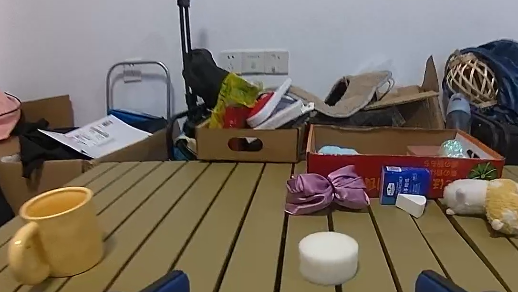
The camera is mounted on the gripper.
the depth move for the yellow mug to reach the red cardboard box at (369,163), relative to the camera, is farther
compared to the white round sponge at (328,257), the yellow mug is more to the left in this shot.
Answer: to be horizontally centred in the photo, the white-and-yellow plush toy moves left.
The yellow mug, when compared with the red cardboard box at (369,163) in the photo, sits on the left.
Vertical direction in the photo, the white round sponge at (328,257) to the white-and-yellow plush toy: up.
